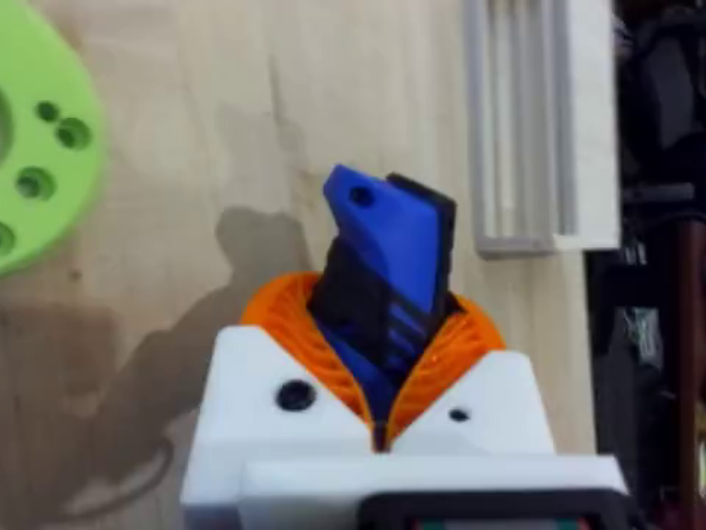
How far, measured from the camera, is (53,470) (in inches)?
7.01

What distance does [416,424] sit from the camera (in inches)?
5.66

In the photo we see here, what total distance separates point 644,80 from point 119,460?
2.22m

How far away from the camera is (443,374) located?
0.17 metres

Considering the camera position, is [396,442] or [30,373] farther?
[30,373]

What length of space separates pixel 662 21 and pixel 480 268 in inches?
78.26

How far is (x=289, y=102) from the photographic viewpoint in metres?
0.24

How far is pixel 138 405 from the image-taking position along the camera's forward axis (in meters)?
0.20

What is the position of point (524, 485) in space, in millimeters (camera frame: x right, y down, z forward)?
(35, 45, 109)

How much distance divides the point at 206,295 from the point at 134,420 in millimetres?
52

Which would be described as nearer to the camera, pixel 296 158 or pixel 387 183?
pixel 387 183

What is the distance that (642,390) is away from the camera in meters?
3.03

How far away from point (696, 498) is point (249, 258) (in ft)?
4.09

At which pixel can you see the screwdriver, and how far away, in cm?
(387, 251), 17.7 cm

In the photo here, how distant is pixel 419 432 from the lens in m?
0.14

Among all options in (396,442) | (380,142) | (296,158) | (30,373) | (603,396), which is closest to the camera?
(396,442)

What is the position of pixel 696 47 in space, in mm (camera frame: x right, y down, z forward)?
(1483, -939, 2257)

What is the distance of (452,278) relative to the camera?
331mm
